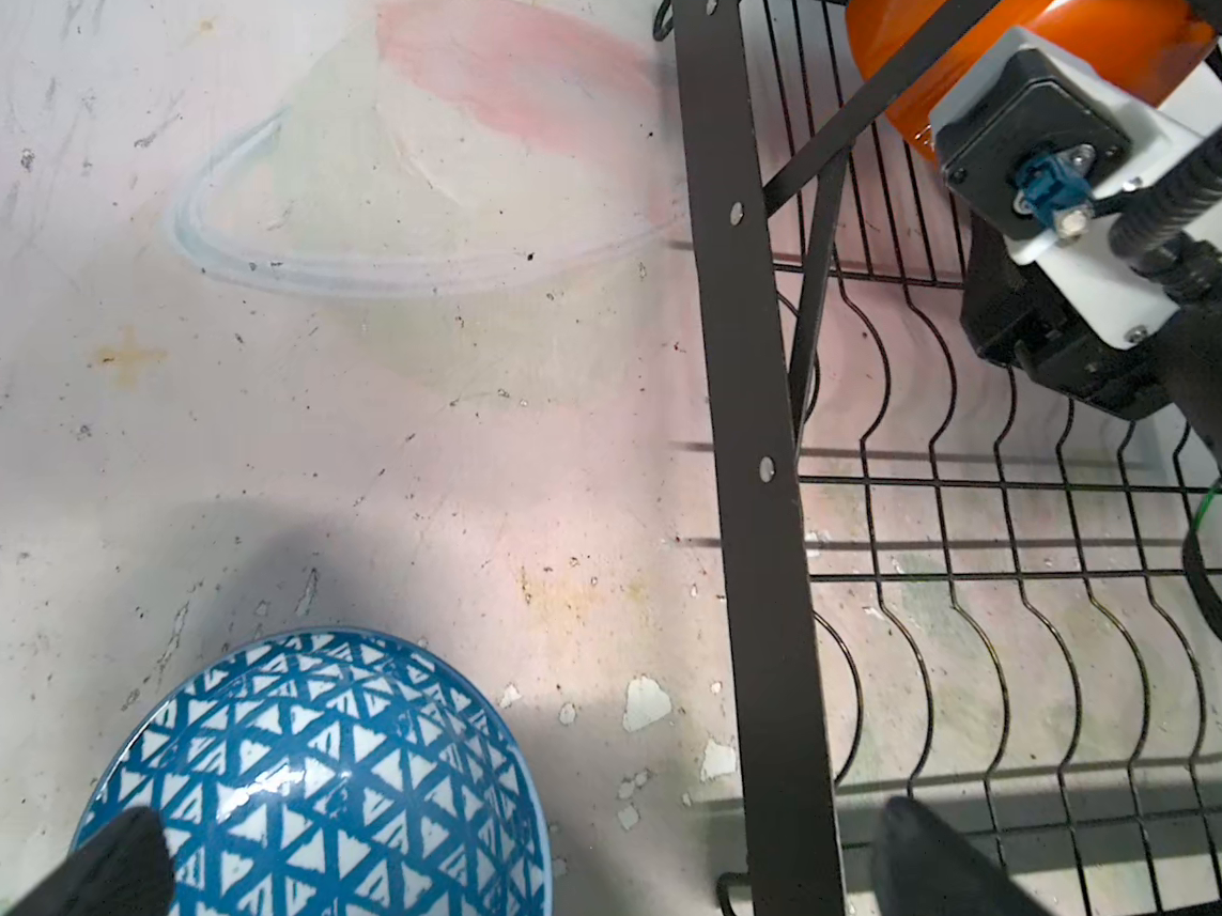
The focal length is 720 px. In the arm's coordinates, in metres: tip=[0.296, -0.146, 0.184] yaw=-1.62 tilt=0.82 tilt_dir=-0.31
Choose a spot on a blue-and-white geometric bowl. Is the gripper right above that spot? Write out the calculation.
Blue-and-white geometric bowl: pixel (330, 770)
Going straight down, the gripper lands at: (399, 721)
Gap right in the picture ~ -0.018 m
Gap up in the picture ~ -0.013 m
Picture right, in the arm's axes = (cos(yaw), sin(yaw)) = (cos(-1.62), sin(-1.62)) = (-0.049, -0.999)
Picture up, in the arm's axes = (-sin(yaw), cos(yaw)) = (0.999, -0.049)
Move = gap right * picture right + gap up * picture up = -0.018 * (-0.049, -0.999) + (-0.013) * (0.999, -0.049) = (-0.012, 0.019) m
Goal = tip + move = (0.296, -0.146) + (-0.012, 0.019) = (0.284, -0.127) m
Distance to move = sqrt((-0.012)**2 + 0.019**2) = 0.022 m
Lined up (within 0.02 m)? 0.022 >= 0.02, so no
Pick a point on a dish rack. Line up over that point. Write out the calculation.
Dish rack: pixel (950, 552)
Going straight down, the gripper lands at: (399, 721)
Gap right in the picture ~ 0.245 m
Gap up in the picture ~ 0.057 m
Picture right, in the arm's axes = (cos(yaw), sin(yaw)) = (cos(-1.62), sin(-1.62)) = (-0.049, -0.999)
Picture up, in the arm's axes = (-sin(yaw), cos(yaw)) = (0.999, -0.049)
Move = gap right * picture right + gap up * picture up = 0.245 * (-0.049, -0.999) + 0.057 * (0.999, -0.049) = (0.045, -0.248) m
Goal = tip + move = (0.296, -0.146) + (0.045, -0.248) = (0.341, -0.394) m
Distance to move = sqrt(0.045**2 + (-0.248)**2) = 0.252 m
Lined up before moving (within 0.02 m)? 0.252 >= 0.02, so no
